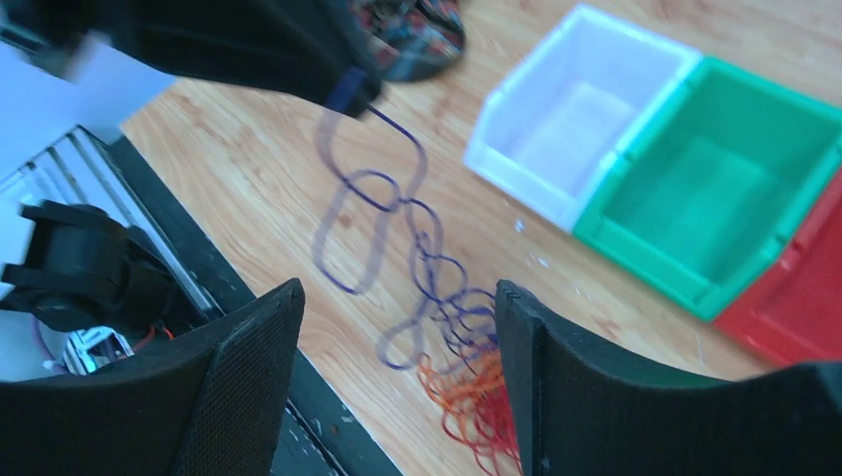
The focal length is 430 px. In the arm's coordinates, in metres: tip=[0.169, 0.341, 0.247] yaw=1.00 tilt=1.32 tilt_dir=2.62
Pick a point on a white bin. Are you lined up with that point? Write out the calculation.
White bin: at (574, 103)
Where the gripper would land if it went straight down: (455, 380)
Gap right in the image ≈ 0.135 m
Gap up in the image ≈ 0.275 m
Image right, in the arm's axes = (cos(yaw), sin(yaw)) = (cos(1.00), sin(1.00)) = (0.540, 0.841)
Image up, in the arm's axes = (-sin(yaw), cos(yaw)) = (-0.841, 0.540)
Move = gap right × image right + gap up × image up = 0.135 × (0.540, 0.841) + 0.275 × (-0.841, 0.540) = (-0.158, 0.262) m
Target = tip + move = (0.169, 0.341) + (-0.158, 0.262) = (0.011, 0.603) m
Length of the move = √((-0.158)² + 0.262²) = 0.306 m
Lined up (within 0.02 m)? 0.306 ≥ 0.02, so no
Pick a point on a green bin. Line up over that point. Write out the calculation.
Green bin: at (711, 185)
Where the gripper would land if it went straight down: (455, 380)
Gap right in the image ≈ 0.241 m
Gap up in the image ≈ 0.164 m
Image right, in the arm's axes = (cos(yaw), sin(yaw)) = (cos(1.00), sin(1.00)) = (0.540, 0.841)
Image up, in the arm's axes = (-sin(yaw), cos(yaw)) = (-0.841, 0.540)
Move = gap right × image right + gap up × image up = 0.241 × (0.540, 0.841) + 0.164 × (-0.841, 0.540) = (-0.008, 0.291) m
Target = tip + move = (0.169, 0.341) + (-0.008, 0.291) = (0.161, 0.632) m
Length of the move = √((-0.008)² + 0.291²) = 0.291 m
Lined up before the move (within 0.02 m)? 0.291 ≥ 0.02, so no
